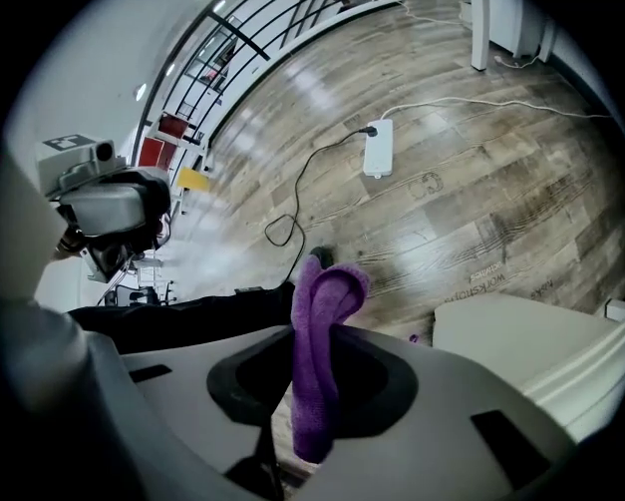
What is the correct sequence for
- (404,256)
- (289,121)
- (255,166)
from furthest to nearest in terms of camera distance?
(255,166) > (289,121) > (404,256)

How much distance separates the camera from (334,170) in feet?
1.768

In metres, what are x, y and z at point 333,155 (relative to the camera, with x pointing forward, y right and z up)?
(0.545, 0.083, 0.381)

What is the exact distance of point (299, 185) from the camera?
0.626 m

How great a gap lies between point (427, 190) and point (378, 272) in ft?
0.945

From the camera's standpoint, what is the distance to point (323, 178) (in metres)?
0.562

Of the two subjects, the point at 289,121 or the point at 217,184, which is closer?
the point at 289,121

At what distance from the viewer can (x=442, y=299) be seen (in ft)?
1.063

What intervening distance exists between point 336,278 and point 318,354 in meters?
0.055

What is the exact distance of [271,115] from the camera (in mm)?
831

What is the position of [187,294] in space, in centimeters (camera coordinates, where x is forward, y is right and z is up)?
(147.1, -148.6, -52.6)

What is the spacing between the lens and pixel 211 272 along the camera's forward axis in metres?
1.058

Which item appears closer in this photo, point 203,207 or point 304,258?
point 304,258

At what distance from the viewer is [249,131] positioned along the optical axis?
3.168 feet

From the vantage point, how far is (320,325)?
0.317ft

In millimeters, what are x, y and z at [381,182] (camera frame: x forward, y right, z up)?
(440, 221, 221)

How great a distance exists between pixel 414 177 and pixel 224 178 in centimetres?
130.7

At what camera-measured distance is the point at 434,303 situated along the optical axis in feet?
1.099

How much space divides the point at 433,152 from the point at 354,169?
26.9 centimetres

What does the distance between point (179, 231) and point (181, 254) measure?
49.1 cm

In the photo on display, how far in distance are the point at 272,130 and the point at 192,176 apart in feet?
3.620

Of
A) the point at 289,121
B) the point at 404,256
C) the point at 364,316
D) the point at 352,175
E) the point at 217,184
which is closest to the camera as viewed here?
the point at 404,256

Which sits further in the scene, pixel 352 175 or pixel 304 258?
pixel 304 258
